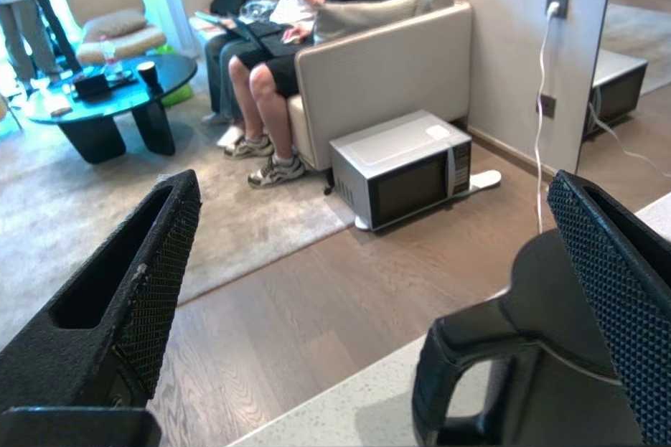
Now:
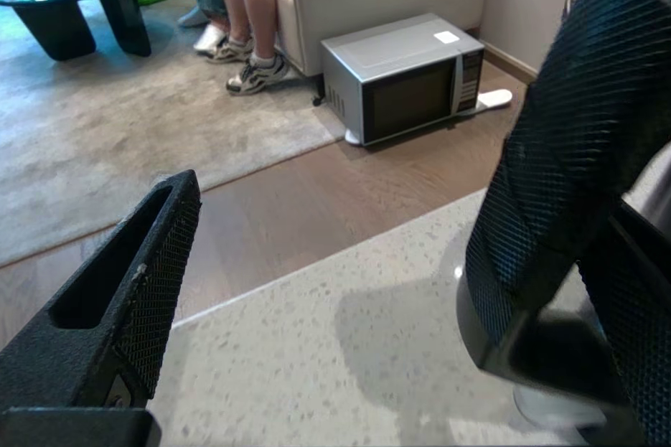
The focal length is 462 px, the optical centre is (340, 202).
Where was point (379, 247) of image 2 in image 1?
[397, 363]
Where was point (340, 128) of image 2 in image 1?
[350, 215]
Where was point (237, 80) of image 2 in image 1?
[258, 175]
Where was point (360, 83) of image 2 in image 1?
[366, 179]
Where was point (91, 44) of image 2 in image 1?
[122, 146]
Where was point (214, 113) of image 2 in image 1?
[237, 207]
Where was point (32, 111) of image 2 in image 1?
[73, 212]
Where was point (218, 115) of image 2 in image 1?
[240, 208]
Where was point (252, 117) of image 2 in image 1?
[270, 208]
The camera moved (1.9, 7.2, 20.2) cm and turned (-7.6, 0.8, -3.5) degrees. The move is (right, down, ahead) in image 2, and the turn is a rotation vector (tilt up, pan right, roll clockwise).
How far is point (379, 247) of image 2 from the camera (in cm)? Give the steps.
In image 1: (397, 363)
Lens distortion: small
With the camera's turn undone = (397, 363) rotated by (7.6, -0.8, 3.5) degrees = (381, 300)
Disparity in y = 300 - 247 = 53 px
Pixels from centre = 300 - 202 = 98 px
Depth = (focal length × move down - pixels from centre × move ahead) / disparity = (462 × 7.2 - 98 × 20.2) / 53 = (3326.4 - 1979.6) / 53 = 1346.8 / 53 = 25.4 cm
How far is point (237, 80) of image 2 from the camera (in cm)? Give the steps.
In image 1: (258, 175)
Lens distortion: small
With the camera's turn undone = (258, 175) rotated by (7.6, -0.8, 3.5) degrees = (254, 107)
Disparity in y = 107 - 80 = 27 px
Pixels from centre = 107 - 202 = -95 px
Depth = (focal length × move down - pixels from centre × move ahead) / disparity = (462 × 7.2 - (-95) × 20.2) / 27 = (3326.4 - (-1919)) / 27 = 5245.4 / 27 = 194.3 cm
